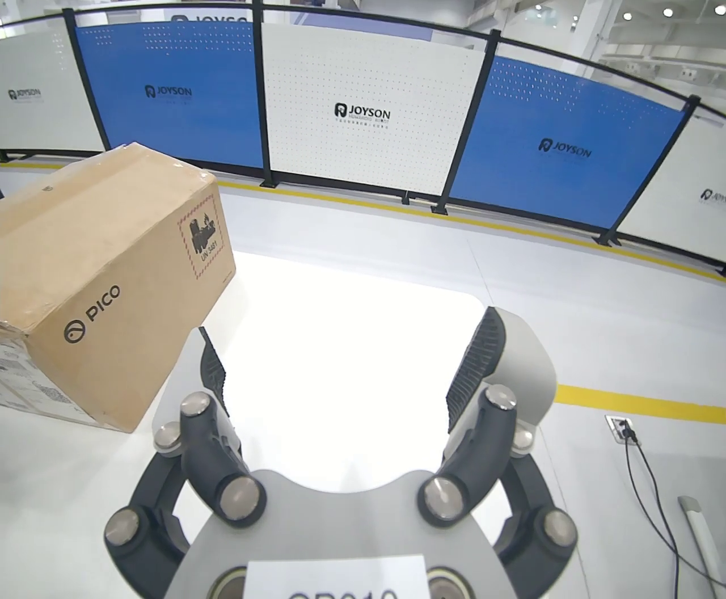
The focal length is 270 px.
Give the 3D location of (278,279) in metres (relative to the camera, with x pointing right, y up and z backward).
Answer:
(-0.138, 0.030, -0.476)

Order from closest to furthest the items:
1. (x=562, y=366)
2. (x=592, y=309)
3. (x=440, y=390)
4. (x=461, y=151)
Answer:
(x=440, y=390), (x=562, y=366), (x=592, y=309), (x=461, y=151)

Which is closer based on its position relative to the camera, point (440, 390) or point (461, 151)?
point (440, 390)

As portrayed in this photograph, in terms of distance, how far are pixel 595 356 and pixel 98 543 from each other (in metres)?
1.736

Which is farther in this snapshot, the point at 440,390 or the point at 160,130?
the point at 160,130

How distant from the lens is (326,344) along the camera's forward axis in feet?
1.270

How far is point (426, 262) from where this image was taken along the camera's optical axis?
1.687 m

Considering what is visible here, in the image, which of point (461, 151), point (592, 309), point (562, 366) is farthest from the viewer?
point (461, 151)

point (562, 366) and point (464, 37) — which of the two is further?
point (464, 37)

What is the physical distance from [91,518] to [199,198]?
34.3 centimetres

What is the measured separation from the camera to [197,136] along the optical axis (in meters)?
2.178

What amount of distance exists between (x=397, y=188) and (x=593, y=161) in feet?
4.898

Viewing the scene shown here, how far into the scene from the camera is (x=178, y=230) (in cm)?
30.8

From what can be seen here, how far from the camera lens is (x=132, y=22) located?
1619 millimetres

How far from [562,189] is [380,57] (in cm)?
169.1

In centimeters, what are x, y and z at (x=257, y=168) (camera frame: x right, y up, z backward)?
(-86.2, 111.6, -231.4)

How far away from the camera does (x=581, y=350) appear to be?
1.293 meters

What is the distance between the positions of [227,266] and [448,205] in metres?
2.247

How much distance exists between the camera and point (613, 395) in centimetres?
113.0

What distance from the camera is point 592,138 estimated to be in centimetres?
182.0

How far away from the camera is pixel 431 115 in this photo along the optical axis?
191.5cm

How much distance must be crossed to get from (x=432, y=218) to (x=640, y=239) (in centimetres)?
193.1

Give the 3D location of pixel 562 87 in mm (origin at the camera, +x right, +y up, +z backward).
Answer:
(1360, 1400, -1659)
